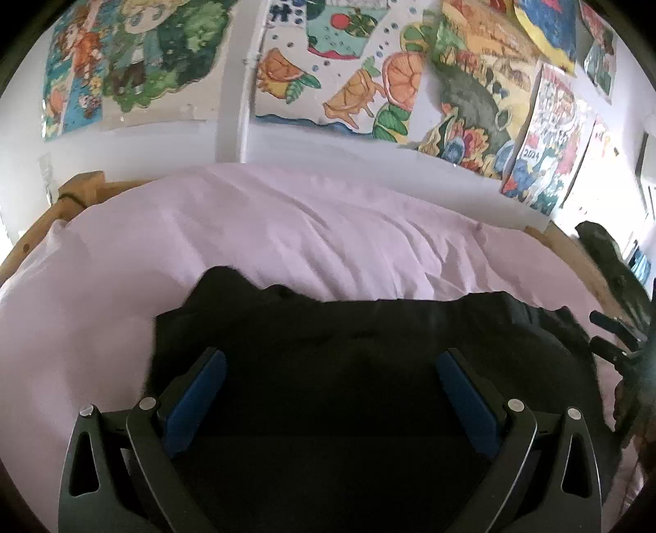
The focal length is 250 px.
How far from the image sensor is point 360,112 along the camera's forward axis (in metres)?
0.34

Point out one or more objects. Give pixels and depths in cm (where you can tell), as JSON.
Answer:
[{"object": "pink bedsheet", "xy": [287, 230], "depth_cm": 23.8}, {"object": "large black garment", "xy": [369, 349]}]

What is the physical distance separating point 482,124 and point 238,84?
0.44 metres

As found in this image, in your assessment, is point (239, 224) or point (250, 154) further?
point (250, 154)

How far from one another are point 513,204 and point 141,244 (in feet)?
2.35

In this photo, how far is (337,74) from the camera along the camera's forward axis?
28.9cm

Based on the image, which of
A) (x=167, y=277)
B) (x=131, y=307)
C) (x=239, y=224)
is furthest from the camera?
(x=239, y=224)

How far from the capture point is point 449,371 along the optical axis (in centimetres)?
9.7

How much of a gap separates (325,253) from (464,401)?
0.18m

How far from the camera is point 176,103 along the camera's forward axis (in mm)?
278

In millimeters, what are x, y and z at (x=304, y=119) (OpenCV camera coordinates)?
(-38, -245, 336)

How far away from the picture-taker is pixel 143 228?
0.18m

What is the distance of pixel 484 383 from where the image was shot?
7.7cm

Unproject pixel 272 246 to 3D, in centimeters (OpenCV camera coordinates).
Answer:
(-5.0, -2.7, 22.1)

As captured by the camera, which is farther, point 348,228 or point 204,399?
point 348,228

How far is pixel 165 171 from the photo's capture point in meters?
0.36

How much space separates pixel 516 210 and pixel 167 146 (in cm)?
78.4

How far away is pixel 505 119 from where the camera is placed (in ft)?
1.11
